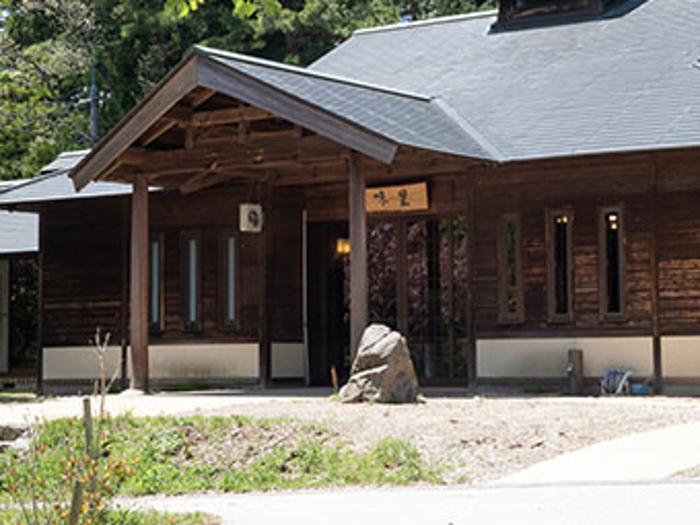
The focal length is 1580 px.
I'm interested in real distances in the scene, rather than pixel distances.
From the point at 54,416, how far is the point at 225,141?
5.85 metres

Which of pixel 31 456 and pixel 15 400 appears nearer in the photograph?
pixel 31 456

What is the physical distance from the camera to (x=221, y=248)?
996 inches

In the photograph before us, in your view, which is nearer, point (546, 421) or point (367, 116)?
point (546, 421)

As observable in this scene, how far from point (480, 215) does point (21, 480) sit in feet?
31.9

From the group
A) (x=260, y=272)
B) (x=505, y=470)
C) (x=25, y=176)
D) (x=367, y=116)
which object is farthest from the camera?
(x=25, y=176)

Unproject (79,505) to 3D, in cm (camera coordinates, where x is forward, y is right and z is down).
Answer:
(815, -138, 123)

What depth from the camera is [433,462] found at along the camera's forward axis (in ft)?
49.0

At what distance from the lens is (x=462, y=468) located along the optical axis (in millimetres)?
14706

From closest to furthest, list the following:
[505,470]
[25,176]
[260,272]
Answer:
[505,470]
[260,272]
[25,176]

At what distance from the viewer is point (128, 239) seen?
27.2 meters

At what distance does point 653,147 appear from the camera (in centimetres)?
2021

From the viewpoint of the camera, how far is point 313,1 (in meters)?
45.9

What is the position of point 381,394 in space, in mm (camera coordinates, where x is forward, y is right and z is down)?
(18226, 368, 1505)

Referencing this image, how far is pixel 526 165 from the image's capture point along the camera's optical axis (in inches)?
862

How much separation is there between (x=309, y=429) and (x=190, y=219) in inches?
391

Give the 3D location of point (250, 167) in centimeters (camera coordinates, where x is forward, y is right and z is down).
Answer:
(2205, -139, -132)

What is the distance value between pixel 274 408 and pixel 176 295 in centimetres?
830

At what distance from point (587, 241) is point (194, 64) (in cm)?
588

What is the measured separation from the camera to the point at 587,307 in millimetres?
21737

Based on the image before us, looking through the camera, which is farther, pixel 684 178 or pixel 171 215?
pixel 171 215

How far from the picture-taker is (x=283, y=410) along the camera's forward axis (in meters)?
17.5

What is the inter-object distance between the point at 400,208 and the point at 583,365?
11.9 ft
